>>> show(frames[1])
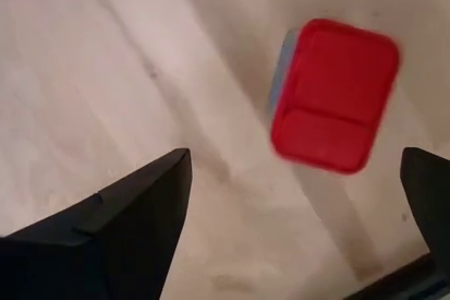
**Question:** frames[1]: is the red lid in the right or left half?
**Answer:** right

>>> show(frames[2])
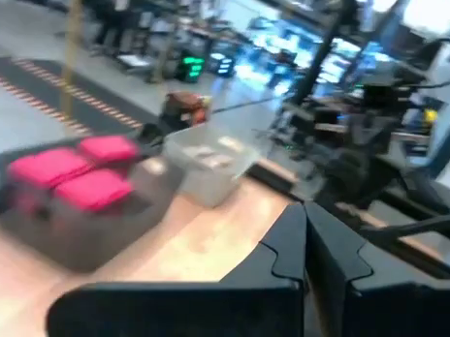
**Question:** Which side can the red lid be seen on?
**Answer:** left

